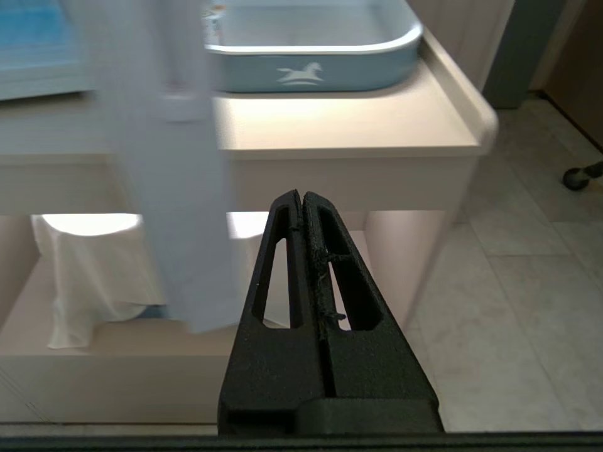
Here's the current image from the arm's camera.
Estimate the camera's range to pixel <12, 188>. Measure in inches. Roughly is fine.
19 inches
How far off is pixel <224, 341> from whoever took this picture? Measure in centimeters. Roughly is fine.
82 centimeters
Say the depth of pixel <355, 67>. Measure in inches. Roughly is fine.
21 inches
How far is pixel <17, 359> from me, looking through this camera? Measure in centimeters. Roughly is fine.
79 centimeters
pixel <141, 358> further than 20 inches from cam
yes
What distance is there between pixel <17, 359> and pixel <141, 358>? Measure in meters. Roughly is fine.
0.25 meters
